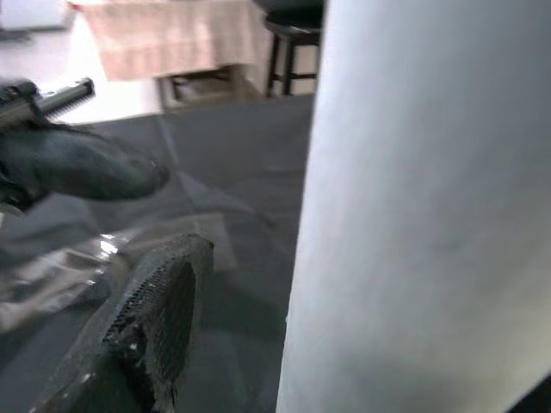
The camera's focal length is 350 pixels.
From where the picture was taken, the point at (124, 342) is about 60 mm away.
From where the picture was taken, the point at (502, 115) is about 44 mm away.
From where the picture was taken, the point at (126, 307) is about 66 mm away.
From where the picture was taken, the point at (461, 231) is about 51 mm away.
From where the picture was taken, the point at (67, 306) is about 218 mm away.
